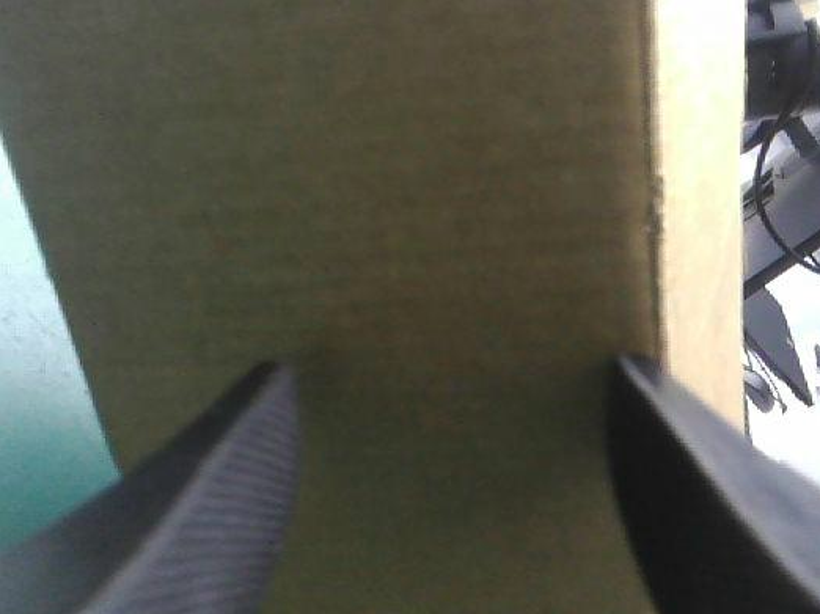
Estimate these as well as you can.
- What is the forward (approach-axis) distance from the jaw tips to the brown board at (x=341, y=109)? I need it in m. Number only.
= 0.006
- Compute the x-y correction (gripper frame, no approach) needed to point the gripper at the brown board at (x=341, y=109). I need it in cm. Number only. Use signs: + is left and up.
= 1.6, 4.7
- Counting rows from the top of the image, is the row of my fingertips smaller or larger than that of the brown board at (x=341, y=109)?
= larger
